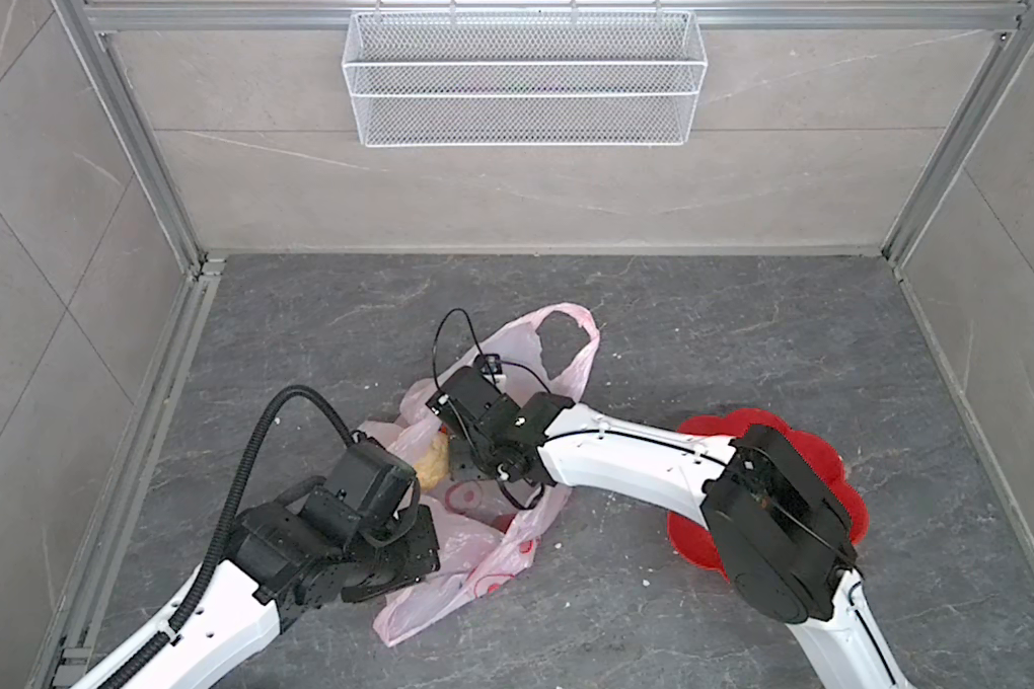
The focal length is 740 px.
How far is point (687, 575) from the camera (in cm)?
89.0
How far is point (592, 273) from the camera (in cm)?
121.0
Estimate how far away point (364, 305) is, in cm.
116.5
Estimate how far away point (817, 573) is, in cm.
54.8
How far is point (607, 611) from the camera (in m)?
0.863
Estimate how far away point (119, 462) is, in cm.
104.6
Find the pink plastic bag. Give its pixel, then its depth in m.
(491, 538), 0.826 m
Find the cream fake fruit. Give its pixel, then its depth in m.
(434, 468), 0.916 m
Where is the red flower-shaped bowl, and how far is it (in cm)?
(824, 459), 95.1 cm
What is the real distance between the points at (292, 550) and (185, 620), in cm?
8.0
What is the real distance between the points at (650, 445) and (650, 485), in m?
0.033
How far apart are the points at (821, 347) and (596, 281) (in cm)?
35.7
